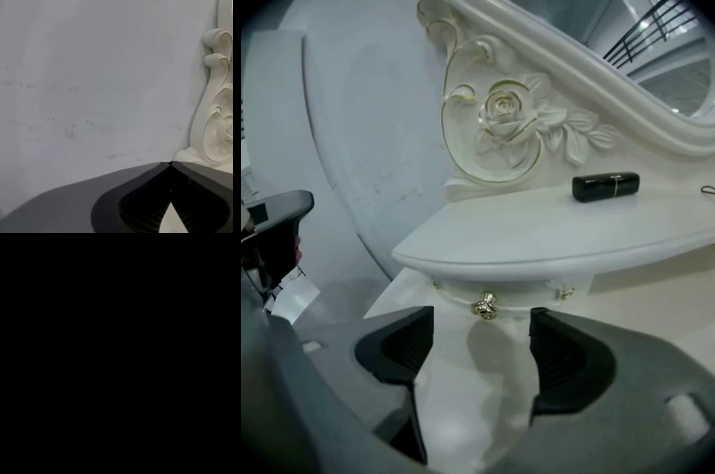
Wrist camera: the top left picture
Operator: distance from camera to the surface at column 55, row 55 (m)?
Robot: 0.252 meters
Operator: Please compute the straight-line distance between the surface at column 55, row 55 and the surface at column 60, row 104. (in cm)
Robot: 9.1 centimeters
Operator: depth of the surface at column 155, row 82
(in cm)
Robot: 26.4 centimeters
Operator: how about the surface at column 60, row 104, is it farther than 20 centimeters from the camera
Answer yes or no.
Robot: yes
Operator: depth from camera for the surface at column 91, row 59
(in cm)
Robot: 25.5 centimeters
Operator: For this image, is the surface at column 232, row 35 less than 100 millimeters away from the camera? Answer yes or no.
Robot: no
